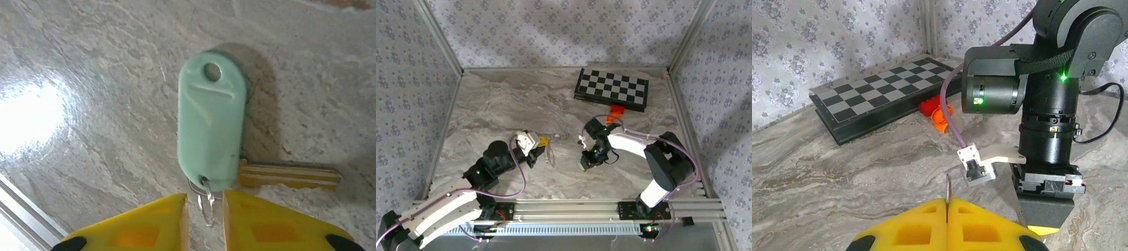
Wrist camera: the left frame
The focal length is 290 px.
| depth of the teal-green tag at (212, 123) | 9.1 cm |
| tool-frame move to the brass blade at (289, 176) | right 2.6 cm, then up 1.1 cm, then forward 0.1 cm |
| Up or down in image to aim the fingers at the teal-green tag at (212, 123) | up |
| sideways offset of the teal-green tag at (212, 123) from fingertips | right 0.2 cm |
